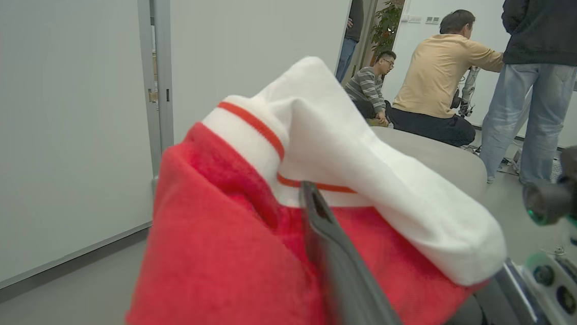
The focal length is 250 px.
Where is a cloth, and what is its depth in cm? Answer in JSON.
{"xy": [447, 53], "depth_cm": 156.3}
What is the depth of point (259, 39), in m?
0.88
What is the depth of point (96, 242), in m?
0.71
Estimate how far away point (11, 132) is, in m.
0.49
